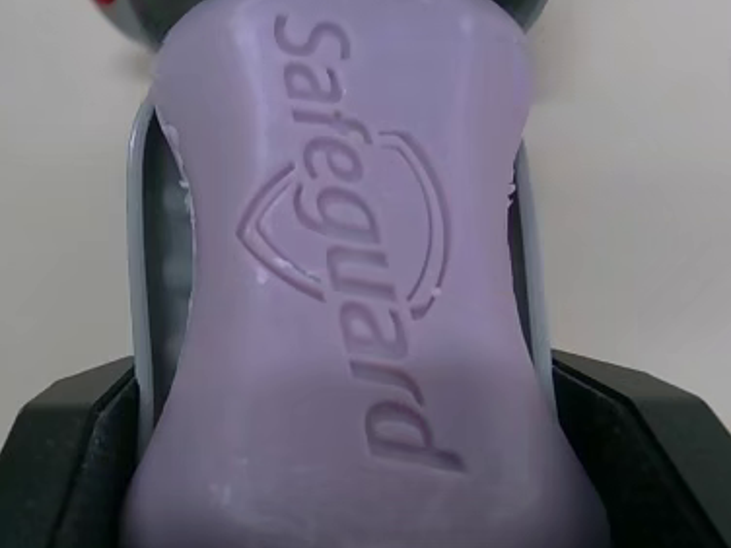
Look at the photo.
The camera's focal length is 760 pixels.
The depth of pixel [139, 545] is 6.8cm.
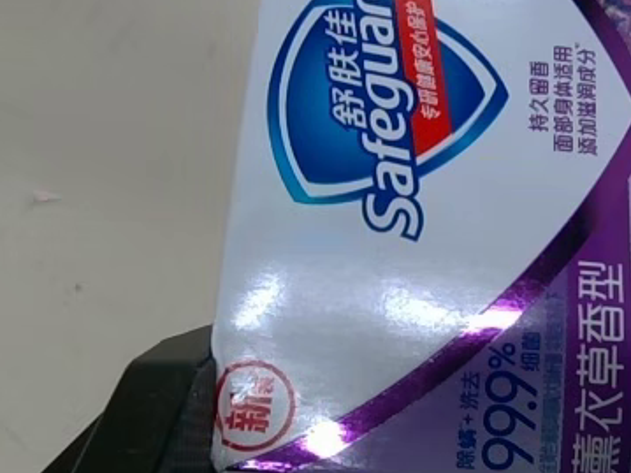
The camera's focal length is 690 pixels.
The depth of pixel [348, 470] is 7.3cm.
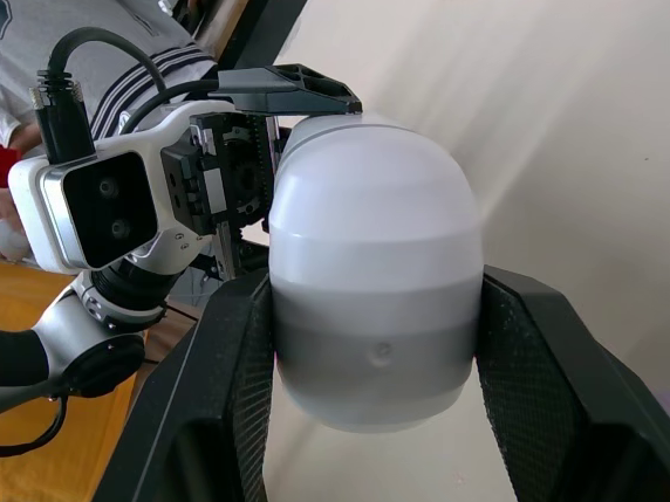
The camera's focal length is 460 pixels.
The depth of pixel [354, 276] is 7.9cm.
